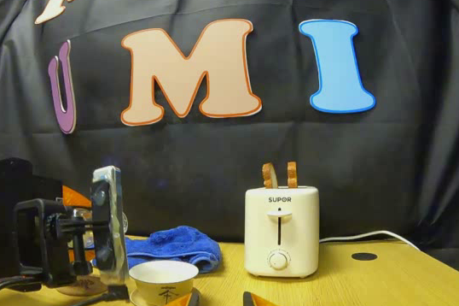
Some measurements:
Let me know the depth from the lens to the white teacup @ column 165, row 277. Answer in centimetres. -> about 31.1 centimetres
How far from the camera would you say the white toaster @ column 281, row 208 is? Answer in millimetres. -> about 418 millimetres
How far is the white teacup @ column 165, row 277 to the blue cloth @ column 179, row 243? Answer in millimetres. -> about 219 millimetres
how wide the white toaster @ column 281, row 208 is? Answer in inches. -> about 4.8 inches
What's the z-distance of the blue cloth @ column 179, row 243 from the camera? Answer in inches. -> about 20.8 inches
